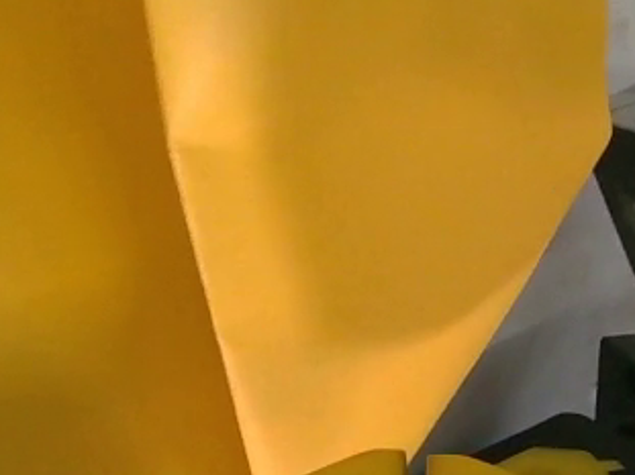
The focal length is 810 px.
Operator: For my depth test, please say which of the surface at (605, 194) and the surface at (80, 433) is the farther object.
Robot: The surface at (605, 194).
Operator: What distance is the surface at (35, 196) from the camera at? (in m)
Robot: 0.09m.
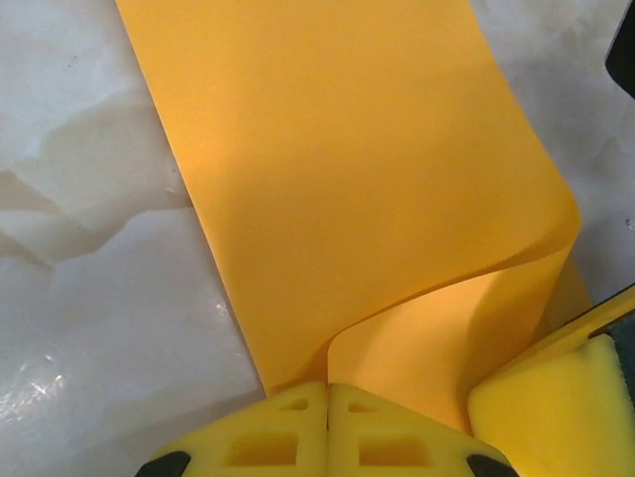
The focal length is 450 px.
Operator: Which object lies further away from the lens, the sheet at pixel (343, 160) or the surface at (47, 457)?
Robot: The sheet at pixel (343, 160).
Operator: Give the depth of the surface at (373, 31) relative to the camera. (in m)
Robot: 0.12m.
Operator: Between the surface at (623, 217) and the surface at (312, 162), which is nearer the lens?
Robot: The surface at (312, 162).
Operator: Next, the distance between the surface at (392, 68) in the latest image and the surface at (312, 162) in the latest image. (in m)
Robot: 0.04m.
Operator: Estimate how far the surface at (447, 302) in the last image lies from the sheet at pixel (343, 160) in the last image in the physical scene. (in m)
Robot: 0.04m.
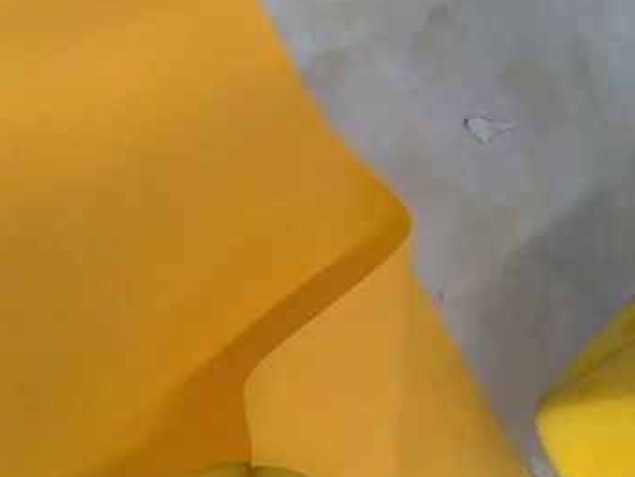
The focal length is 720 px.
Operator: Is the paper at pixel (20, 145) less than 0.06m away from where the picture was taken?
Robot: Nope.
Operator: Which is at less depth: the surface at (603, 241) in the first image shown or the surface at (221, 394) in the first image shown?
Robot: The surface at (221, 394) in the first image shown.
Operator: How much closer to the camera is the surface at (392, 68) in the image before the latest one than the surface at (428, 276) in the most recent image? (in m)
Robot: 0.03m.
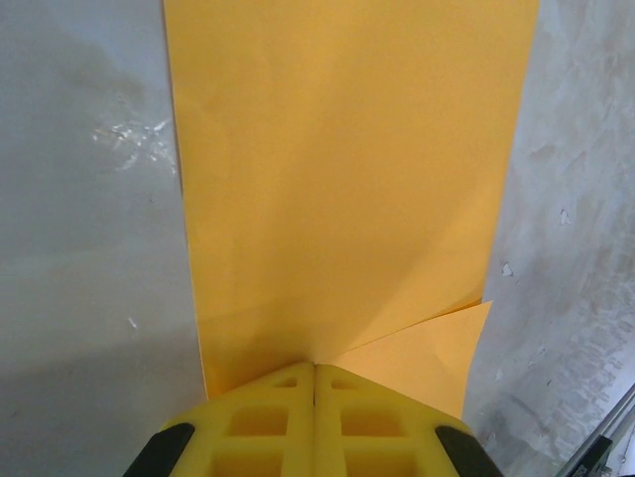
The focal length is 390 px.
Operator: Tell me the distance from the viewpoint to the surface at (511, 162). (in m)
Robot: 0.13m.
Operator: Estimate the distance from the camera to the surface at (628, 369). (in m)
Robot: 0.41m.
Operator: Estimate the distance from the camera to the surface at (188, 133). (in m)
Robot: 0.06m.
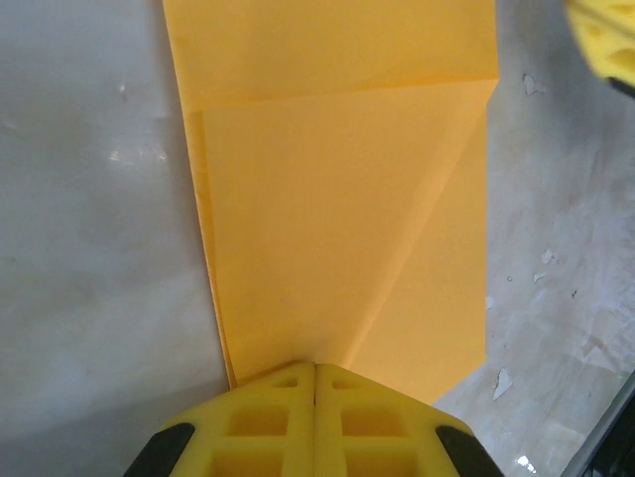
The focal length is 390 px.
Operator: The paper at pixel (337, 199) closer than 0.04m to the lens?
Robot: Nope.
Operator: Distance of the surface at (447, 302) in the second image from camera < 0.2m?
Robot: Yep.
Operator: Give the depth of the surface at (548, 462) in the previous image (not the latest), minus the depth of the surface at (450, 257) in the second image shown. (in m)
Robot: 0.17m.
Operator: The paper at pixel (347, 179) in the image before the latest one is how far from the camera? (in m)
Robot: 0.09m.
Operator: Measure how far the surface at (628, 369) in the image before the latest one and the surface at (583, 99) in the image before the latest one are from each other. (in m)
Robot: 0.39m.
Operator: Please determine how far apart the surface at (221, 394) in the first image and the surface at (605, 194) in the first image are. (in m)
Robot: 0.08m.
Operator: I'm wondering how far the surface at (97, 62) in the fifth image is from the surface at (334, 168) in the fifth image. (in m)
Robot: 0.05m.
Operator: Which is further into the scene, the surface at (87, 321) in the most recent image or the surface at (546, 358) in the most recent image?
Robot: The surface at (546, 358) in the most recent image.
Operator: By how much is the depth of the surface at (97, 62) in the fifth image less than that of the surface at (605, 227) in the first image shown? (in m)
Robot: 0.14m.
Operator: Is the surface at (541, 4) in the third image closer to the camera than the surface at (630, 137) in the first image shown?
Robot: Nope.
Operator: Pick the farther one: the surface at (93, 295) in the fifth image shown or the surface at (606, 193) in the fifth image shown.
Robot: The surface at (606, 193) in the fifth image shown.
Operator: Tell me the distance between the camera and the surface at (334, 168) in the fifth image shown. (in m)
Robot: 0.09m.
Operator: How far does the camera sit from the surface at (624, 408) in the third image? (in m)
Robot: 0.12m.
